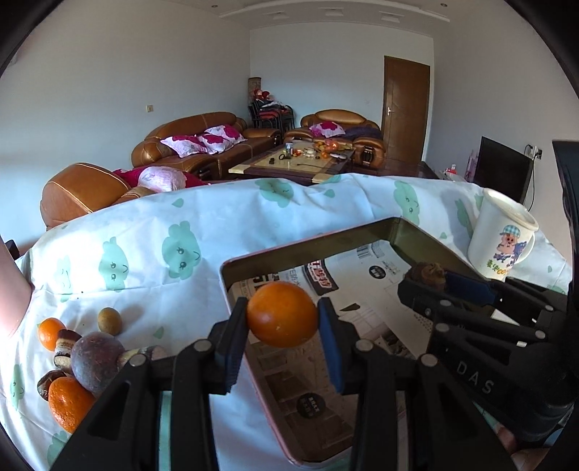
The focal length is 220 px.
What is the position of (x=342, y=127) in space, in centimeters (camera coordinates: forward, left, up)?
(318.9, -97.9, 199.3)

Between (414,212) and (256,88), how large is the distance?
4.63 meters

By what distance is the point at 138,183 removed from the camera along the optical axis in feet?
3.46

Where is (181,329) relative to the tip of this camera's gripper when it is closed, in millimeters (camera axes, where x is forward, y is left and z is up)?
(34, 85, -34)

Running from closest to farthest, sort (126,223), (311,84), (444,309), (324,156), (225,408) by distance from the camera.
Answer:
(444,309) → (225,408) → (126,223) → (324,156) → (311,84)

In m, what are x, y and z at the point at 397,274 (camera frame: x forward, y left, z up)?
(0.213, -0.122, -0.029)

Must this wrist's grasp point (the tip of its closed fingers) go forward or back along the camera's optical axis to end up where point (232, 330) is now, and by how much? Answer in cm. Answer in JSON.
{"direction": "back", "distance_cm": 4.4}

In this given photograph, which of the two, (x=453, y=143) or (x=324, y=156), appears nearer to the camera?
(x=324, y=156)

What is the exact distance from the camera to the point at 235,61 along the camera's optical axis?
2.94m

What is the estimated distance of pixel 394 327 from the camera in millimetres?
162

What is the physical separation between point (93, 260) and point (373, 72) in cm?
453.5

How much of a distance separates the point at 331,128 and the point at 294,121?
1.12 metres

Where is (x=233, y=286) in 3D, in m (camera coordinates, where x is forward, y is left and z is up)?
(0.185, 0.043, -0.033)

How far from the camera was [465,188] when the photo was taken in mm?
293

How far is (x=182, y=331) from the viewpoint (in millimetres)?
162

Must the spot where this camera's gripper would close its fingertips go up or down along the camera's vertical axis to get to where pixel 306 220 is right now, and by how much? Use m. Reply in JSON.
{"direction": "up", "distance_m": 0.063}

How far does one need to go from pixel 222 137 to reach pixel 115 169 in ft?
4.50

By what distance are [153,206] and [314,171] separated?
1.39 m

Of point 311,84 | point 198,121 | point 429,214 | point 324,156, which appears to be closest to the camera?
point 429,214

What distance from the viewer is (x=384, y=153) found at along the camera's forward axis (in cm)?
281.4

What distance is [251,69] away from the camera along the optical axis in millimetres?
3396

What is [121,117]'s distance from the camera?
1.61m

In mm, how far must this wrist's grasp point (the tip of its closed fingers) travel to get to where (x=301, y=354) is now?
50

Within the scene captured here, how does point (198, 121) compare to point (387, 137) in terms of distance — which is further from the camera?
point (387, 137)

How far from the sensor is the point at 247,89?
3.57 meters

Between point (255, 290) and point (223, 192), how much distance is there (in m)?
0.11

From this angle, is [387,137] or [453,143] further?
[387,137]
